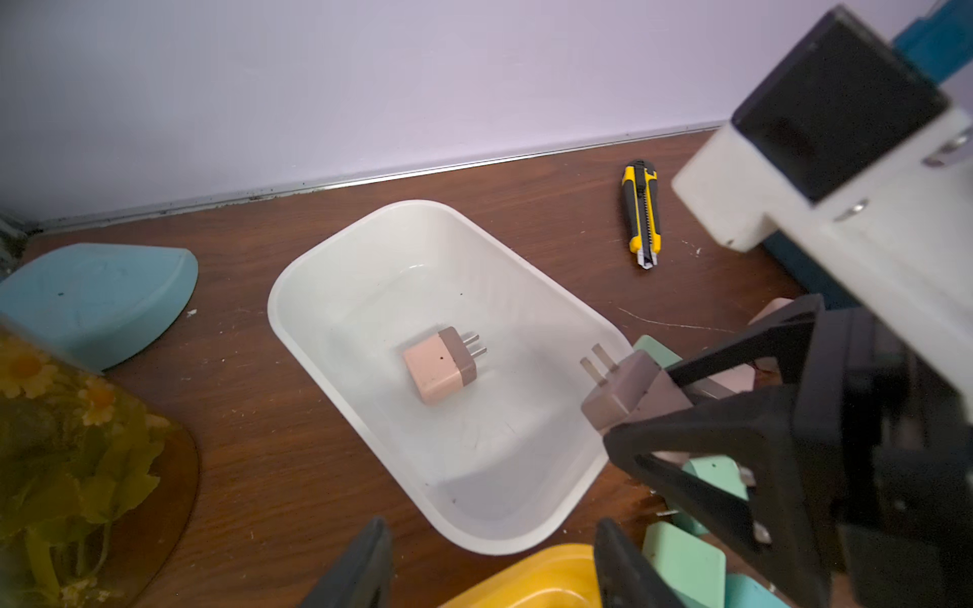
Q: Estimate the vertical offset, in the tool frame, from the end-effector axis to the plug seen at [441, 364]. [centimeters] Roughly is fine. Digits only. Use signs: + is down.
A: 5
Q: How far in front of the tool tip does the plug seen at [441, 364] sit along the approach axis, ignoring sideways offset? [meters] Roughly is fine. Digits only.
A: 0.16
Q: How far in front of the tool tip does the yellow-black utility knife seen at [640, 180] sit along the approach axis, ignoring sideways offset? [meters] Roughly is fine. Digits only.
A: 0.36
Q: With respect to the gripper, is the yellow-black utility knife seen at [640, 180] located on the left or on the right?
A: right
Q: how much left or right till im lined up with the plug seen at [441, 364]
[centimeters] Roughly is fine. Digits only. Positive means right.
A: -3
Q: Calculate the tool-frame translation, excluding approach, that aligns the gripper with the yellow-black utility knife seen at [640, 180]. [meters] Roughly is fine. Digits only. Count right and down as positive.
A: [0.18, -0.06]
